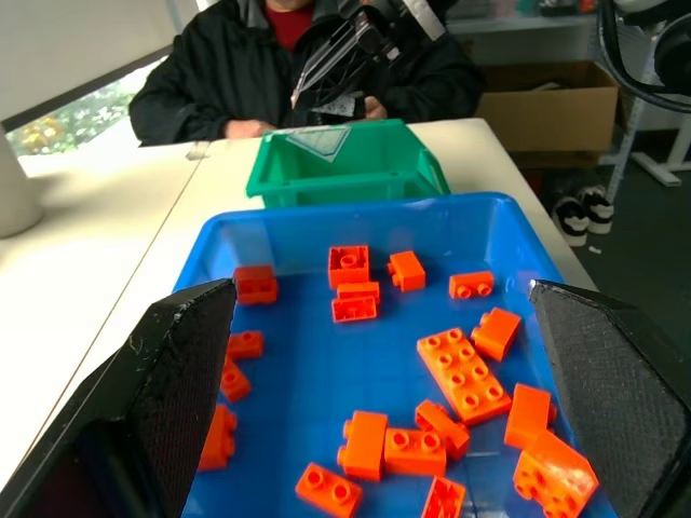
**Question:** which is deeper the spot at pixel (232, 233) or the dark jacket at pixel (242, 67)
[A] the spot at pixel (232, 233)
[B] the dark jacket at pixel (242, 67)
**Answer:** [B]

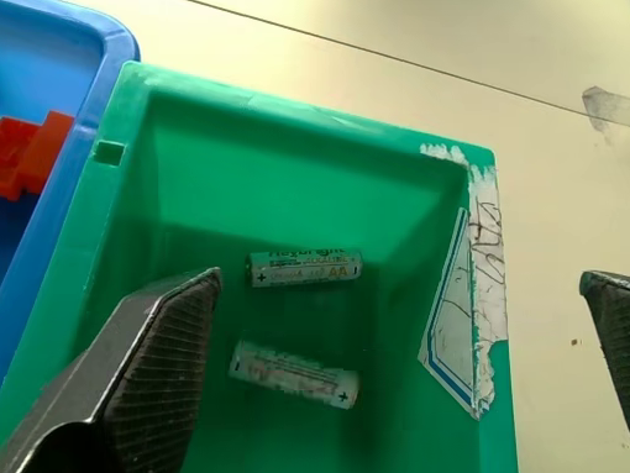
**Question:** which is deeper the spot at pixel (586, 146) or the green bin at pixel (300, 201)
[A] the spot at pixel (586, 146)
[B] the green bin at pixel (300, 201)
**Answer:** [A]

